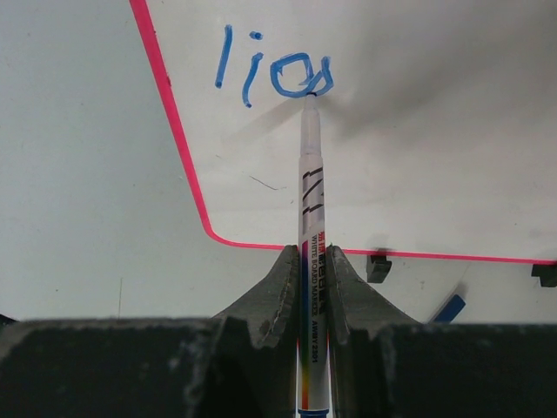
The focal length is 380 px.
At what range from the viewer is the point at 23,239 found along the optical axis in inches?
12.63

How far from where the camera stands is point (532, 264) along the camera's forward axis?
1.021ft

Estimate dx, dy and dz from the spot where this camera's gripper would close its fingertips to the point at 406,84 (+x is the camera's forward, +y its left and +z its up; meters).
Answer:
(0.005, -0.039, 0.071)

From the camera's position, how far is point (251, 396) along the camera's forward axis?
0.185 ft

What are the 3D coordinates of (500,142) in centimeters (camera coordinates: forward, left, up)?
(17.8, -11.2, 3.4)

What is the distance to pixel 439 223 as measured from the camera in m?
0.249

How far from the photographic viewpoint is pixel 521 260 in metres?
0.290

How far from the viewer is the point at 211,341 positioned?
0.127 feet

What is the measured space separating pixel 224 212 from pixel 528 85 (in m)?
0.185

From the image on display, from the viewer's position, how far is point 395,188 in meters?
0.218

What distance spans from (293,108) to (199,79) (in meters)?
0.042

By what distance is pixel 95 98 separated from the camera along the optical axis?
0.981ft

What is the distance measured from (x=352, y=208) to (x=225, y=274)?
0.134 meters

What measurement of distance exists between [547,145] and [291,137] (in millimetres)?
131

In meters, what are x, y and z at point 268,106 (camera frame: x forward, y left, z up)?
(0.171, 0.004, 0.046)

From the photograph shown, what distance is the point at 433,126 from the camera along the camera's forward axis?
173 mm

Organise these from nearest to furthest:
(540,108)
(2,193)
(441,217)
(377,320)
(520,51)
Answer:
(377,320) → (520,51) → (540,108) → (441,217) → (2,193)

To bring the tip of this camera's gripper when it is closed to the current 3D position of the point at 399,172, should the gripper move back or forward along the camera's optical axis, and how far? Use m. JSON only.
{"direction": "forward", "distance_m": 0.056}

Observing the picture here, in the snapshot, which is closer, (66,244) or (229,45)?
(229,45)

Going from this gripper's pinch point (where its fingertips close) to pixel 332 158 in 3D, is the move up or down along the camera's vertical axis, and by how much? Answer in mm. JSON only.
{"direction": "up", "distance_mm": 45}

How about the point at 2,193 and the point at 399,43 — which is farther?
the point at 2,193

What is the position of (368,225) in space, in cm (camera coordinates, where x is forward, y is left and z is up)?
(25.7, -6.3, -1.1)

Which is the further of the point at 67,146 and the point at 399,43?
the point at 67,146

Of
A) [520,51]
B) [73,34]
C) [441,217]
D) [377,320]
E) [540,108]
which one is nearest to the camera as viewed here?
[377,320]

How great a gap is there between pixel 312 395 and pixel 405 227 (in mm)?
174

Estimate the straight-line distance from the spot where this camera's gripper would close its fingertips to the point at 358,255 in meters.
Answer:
0.162

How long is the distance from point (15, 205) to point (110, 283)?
94mm
